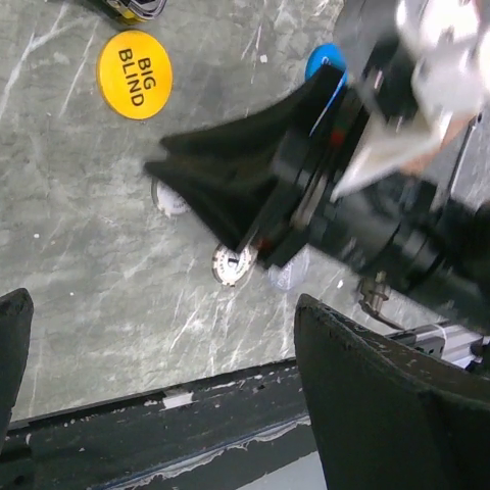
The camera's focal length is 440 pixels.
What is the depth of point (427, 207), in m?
0.199
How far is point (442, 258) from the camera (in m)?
0.200
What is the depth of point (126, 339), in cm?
30.9
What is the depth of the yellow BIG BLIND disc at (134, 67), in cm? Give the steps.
True span: about 5.0 cm
Edge pixels: (134, 31), (134, 118)
Span in the image = 118 - 31 = 87 px
Distance from the camera = focal length * true span / span in the image = 440 * 5.0 / 87 = 25.3 cm
